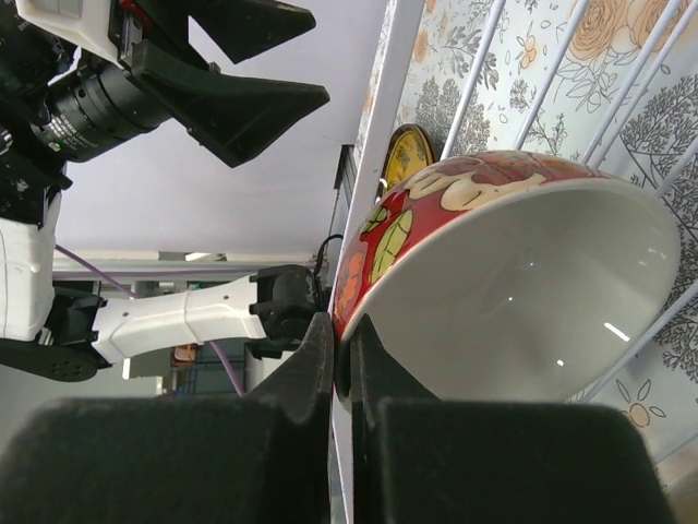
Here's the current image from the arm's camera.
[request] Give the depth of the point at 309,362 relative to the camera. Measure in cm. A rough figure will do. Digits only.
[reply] 10
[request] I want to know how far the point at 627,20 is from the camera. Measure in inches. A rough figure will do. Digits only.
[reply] 7
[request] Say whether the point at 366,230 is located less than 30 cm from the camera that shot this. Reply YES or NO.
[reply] YES.
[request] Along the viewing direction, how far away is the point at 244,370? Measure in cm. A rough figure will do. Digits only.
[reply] 250
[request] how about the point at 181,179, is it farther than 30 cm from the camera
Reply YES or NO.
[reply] YES.
